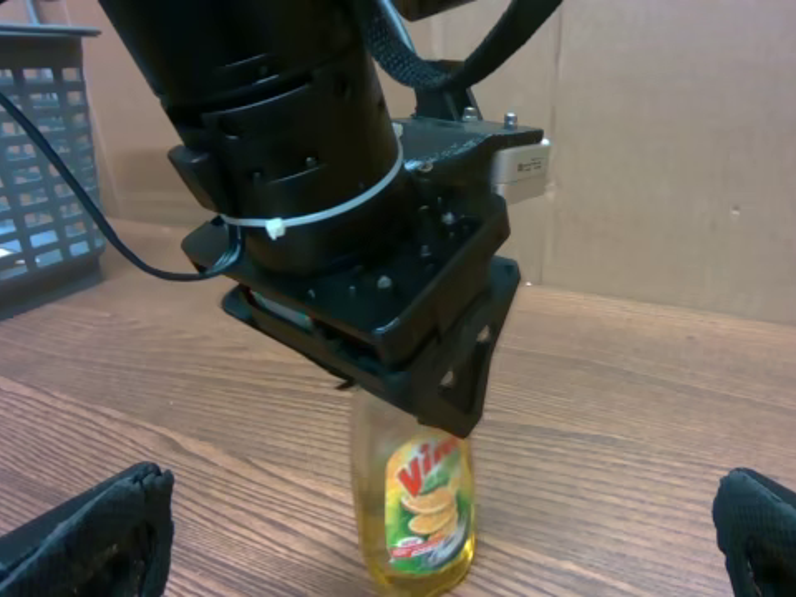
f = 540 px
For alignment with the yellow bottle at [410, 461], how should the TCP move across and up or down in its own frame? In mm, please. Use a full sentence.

Aligning the claw with the yellow bottle at [410, 461] in the end effector's frame takes 22mm left and 91mm down.

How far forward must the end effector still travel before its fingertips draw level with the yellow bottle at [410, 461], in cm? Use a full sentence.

The yellow bottle at [410, 461] lies ahead of the gripper tips, along the gripper axis, by 11.1cm.

